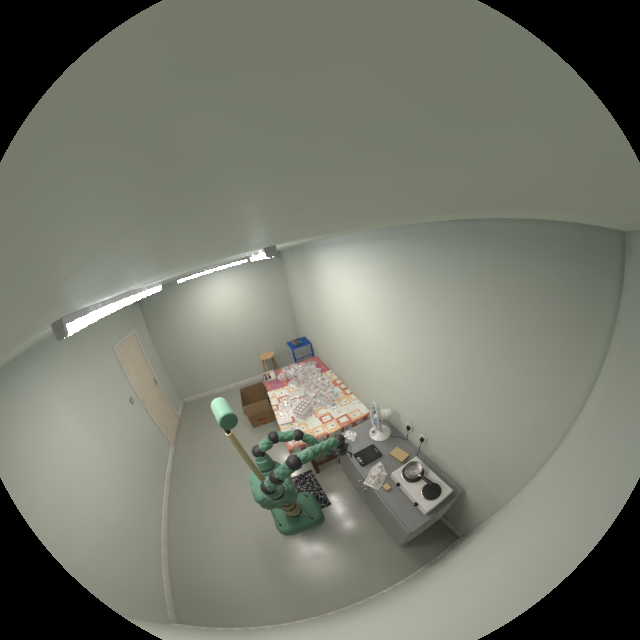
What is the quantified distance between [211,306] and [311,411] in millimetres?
2832

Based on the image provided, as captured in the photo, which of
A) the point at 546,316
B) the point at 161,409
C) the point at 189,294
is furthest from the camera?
the point at 189,294

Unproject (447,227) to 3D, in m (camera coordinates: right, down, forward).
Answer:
(0.609, -0.442, 0.836)

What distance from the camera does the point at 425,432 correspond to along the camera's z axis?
1.41 metres

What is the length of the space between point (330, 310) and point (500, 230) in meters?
2.08

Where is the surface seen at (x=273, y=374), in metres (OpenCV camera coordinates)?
(-0.752, 0.881, 3.345)

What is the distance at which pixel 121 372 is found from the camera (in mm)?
2106

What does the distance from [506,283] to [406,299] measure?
0.69 meters

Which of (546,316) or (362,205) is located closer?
(362,205)

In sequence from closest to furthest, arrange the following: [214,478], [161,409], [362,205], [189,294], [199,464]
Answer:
[362,205] < [214,478] < [199,464] < [161,409] < [189,294]

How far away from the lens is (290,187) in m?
0.14

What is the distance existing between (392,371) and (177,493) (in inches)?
131.85

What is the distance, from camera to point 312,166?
10.5 cm

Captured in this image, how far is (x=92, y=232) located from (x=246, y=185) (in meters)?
0.10

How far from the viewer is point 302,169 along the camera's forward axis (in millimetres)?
107

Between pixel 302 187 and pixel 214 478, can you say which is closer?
pixel 302 187

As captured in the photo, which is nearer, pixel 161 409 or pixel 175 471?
pixel 175 471

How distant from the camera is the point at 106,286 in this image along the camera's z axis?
28.9 centimetres

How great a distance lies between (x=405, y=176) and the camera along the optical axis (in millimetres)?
141

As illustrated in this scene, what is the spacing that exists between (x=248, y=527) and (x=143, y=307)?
13.531 feet

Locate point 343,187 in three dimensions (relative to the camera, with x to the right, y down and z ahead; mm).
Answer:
(21, -119, 166)

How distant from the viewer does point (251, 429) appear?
124.19 inches

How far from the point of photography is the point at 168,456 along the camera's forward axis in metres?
2.42
